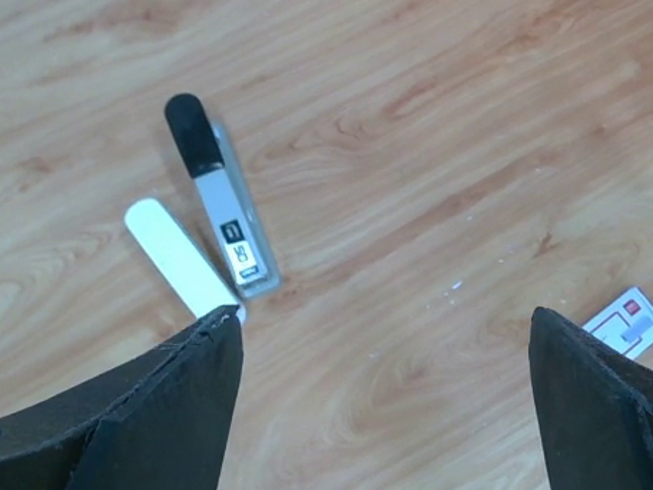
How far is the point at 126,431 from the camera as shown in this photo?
0.280 feet

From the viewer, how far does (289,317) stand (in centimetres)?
45.3

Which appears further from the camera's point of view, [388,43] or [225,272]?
[388,43]

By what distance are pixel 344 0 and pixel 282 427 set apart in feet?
1.177

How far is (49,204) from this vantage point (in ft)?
1.638

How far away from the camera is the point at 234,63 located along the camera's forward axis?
52.8cm

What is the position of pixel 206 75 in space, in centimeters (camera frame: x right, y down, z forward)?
(-9.8, -14.1, 52.6)

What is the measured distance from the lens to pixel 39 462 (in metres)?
0.065

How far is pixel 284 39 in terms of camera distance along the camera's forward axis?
0.532 m

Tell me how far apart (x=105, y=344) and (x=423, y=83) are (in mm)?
317

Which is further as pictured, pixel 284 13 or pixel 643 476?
pixel 284 13

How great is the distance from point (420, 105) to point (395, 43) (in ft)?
0.207

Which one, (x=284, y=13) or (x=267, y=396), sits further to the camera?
(x=284, y=13)

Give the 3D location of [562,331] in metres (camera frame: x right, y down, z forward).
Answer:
(0.047, 0.017, 0.120)

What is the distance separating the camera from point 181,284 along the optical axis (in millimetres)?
424

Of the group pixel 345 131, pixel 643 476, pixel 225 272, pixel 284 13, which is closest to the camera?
pixel 643 476

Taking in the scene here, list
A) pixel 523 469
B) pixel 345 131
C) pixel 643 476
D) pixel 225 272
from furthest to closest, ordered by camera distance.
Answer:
pixel 345 131, pixel 225 272, pixel 523 469, pixel 643 476

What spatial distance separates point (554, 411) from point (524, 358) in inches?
12.76

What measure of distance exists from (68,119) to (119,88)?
1.89 inches

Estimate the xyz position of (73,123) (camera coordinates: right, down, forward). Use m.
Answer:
(-0.202, -0.098, 0.521)

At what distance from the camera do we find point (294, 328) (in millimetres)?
450

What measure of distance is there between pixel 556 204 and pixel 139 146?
33.2cm

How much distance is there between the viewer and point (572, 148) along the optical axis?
477 millimetres
